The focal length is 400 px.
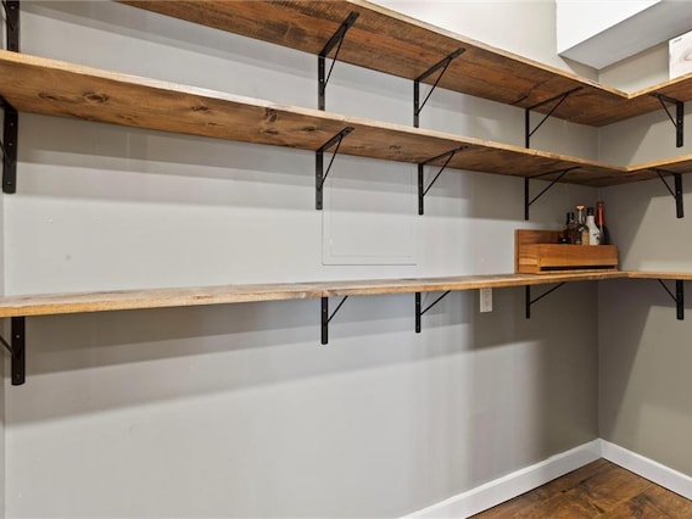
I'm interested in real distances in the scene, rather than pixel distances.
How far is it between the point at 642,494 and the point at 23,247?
2713mm

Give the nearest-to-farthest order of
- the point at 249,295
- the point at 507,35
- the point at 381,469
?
1. the point at 249,295
2. the point at 381,469
3. the point at 507,35

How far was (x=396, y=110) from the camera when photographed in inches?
63.8

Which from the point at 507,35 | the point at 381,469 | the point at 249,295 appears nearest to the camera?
the point at 249,295

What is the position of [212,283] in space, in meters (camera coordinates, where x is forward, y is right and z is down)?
(1.29, -0.43, 0.08)

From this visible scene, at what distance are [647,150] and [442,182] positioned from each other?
116 centimetres

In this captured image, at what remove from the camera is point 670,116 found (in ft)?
6.30

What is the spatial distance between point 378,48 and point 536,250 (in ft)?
3.63

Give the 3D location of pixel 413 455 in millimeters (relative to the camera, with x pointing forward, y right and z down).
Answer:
(1679, 284, 821)

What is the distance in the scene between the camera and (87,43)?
1135 mm

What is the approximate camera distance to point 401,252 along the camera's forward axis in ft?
5.37

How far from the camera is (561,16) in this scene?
2.01 m

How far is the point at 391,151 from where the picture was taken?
1.49m

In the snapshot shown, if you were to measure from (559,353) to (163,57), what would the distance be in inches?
87.1

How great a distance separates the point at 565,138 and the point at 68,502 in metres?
2.55

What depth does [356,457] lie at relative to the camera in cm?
156

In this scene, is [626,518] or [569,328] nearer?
[626,518]

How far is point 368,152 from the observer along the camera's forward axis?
1502 mm

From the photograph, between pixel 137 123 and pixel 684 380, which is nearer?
pixel 137 123

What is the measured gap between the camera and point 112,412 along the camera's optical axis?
3.86 feet

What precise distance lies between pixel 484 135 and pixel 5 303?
1.82m

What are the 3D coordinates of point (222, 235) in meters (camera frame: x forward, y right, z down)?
(1.31, -0.41, -0.08)

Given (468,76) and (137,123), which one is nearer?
(137,123)
